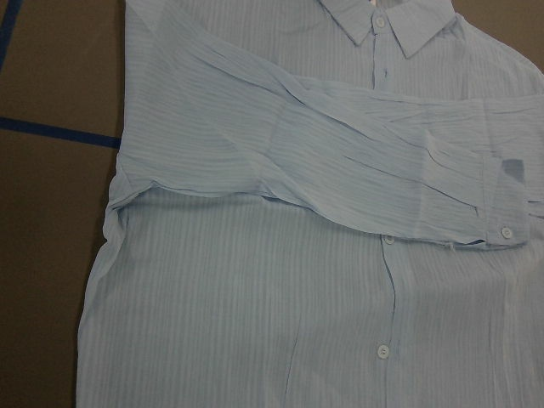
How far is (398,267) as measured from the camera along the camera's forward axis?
1.291 feet

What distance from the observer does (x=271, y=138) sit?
0.386 meters

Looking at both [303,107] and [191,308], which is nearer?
[191,308]

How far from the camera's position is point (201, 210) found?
0.352 m

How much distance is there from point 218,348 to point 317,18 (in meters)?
0.360

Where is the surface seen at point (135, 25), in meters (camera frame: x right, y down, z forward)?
(-0.130, -0.172, 0.374)

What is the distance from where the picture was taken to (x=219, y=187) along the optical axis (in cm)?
35.2

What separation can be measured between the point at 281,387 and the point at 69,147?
0.892ft

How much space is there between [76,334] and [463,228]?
0.385 metres

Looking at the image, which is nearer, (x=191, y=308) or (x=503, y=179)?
(x=191, y=308)

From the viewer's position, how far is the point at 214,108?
0.379 meters

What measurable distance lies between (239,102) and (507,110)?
34.3cm

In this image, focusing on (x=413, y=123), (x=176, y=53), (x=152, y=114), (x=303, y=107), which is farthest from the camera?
(x=413, y=123)

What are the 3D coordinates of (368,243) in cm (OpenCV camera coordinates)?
(9.5, 3.7, 39.1)

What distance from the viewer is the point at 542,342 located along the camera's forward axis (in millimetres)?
425

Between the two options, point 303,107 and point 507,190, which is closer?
point 303,107

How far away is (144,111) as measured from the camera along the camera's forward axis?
35.6 centimetres

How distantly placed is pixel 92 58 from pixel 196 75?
0.094 m

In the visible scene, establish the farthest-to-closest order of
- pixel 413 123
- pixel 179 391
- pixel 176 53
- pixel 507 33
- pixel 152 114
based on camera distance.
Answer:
pixel 507 33, pixel 413 123, pixel 176 53, pixel 152 114, pixel 179 391

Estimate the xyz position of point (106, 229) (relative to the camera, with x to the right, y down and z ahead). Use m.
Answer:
(-0.132, 0.019, 0.315)

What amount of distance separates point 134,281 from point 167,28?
24.2 cm

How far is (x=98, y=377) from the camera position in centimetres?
29.9

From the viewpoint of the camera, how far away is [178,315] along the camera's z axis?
1.073ft
